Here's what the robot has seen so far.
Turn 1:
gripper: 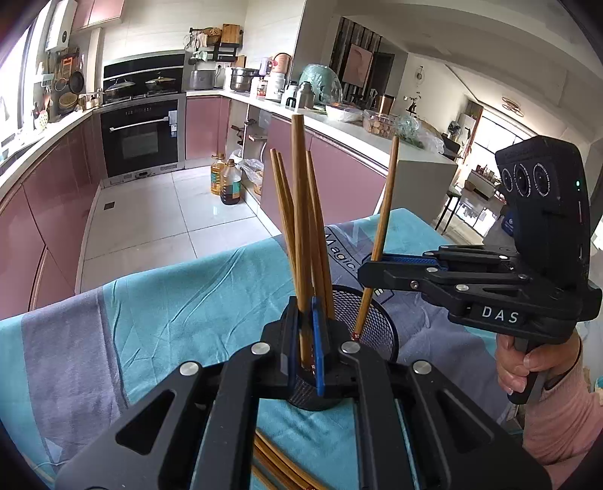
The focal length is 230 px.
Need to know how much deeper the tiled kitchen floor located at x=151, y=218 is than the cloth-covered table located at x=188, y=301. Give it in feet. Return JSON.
{"estimate_ft": 3.8}
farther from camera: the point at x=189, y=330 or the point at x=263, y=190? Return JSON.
{"estimate": "point at x=263, y=190"}
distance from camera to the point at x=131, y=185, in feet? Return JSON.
{"estimate_ft": 5.5}
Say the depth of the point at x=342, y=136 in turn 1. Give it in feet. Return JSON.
{"estimate_ft": 2.5}
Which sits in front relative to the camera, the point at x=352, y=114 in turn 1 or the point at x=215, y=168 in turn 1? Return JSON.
{"estimate": "point at x=352, y=114 in turn 1"}
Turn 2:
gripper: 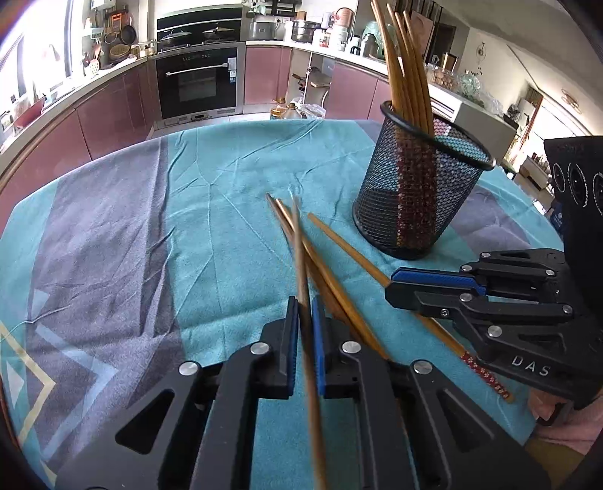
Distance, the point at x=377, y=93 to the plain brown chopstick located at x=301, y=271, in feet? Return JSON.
{"estimate_ft": 3.2}
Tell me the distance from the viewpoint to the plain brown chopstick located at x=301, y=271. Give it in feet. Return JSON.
{"estimate_ft": 0.5}
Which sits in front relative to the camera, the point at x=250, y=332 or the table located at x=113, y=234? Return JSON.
{"estimate": "point at x=250, y=332"}
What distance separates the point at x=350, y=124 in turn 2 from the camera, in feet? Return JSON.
{"estimate_ft": 1.0}
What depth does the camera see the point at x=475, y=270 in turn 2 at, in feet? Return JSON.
{"estimate_ft": 0.4}
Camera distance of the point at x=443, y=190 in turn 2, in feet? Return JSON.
{"estimate_ft": 0.4}
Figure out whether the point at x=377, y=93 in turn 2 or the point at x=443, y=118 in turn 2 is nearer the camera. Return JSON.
{"estimate": "point at x=443, y=118 in turn 2"}
